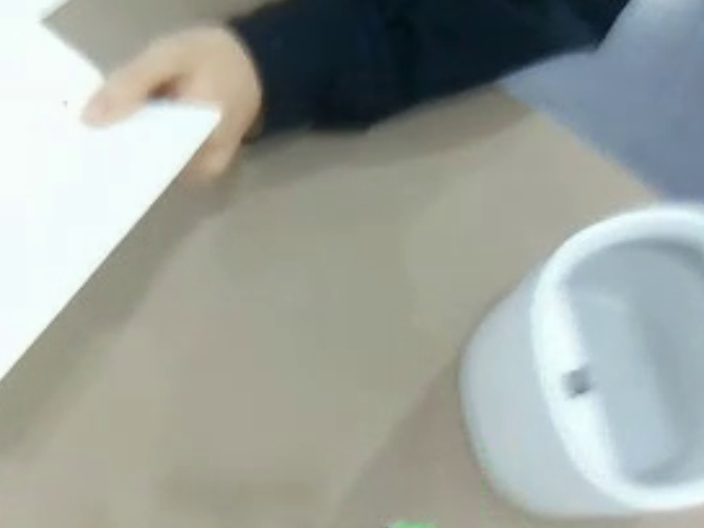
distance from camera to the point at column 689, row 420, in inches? around 20 inches
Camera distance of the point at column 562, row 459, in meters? around 0.41 meters
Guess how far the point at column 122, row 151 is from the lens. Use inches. around 16 inches
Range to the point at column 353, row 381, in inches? around 20 inches
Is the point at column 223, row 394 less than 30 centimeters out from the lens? nope
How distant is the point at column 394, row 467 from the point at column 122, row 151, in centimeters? around 23 centimeters
